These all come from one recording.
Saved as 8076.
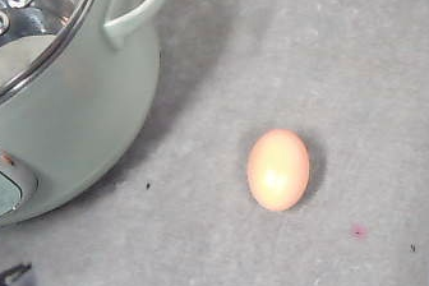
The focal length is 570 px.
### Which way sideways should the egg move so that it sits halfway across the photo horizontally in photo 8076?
Left.

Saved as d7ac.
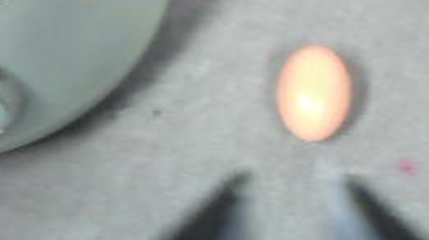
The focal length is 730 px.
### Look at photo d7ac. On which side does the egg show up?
Right.

